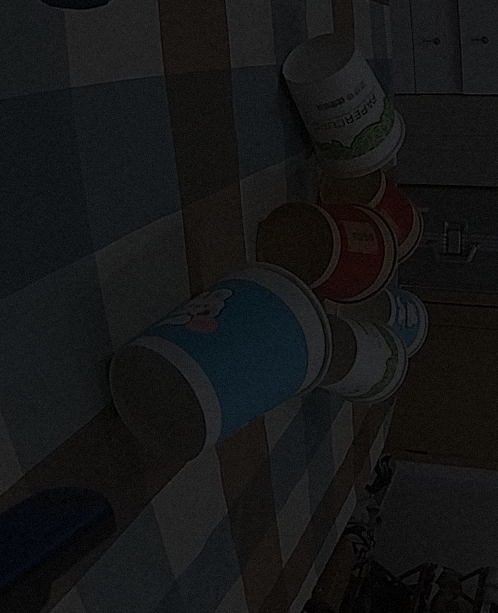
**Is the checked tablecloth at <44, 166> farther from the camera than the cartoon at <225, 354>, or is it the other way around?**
cartoon

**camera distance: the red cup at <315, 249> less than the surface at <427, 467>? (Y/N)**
Y

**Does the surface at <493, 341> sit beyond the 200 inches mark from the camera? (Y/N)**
N

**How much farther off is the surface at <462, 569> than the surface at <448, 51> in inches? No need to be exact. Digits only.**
24

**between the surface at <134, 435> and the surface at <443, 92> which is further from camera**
surface at <443, 92>

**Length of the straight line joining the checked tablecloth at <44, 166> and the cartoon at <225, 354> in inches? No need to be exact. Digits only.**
4

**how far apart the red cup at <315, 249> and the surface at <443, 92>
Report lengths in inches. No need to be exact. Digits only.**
62

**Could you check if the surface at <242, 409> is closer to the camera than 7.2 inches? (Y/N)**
N

